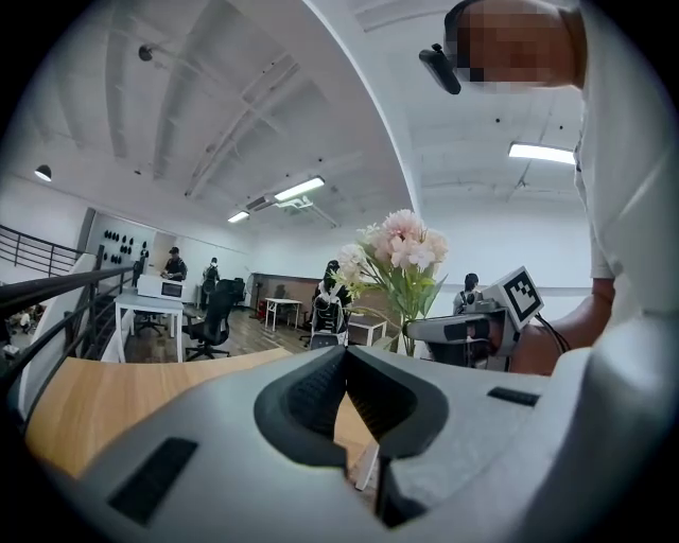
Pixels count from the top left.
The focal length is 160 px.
Find the distance between pixel <465, 259> and the camera.
a. 2.33 m
b. 1.25 m

a

How far do you reckon pixel <315, 258> is from pixel <483, 197>?
a. 1.66 m
b. 1.08 m
c. 3.91 m
d. 2.55 m

c

need distance pixel <267, 303> to pixel <465, 182>
a. 37.49 m
b. 19.09 m
c. 4.95 m
d. 9.72 m

c

What's the distance to pixel <267, 303> from the camera position?
a. 3.81 m
b. 2.11 m

a

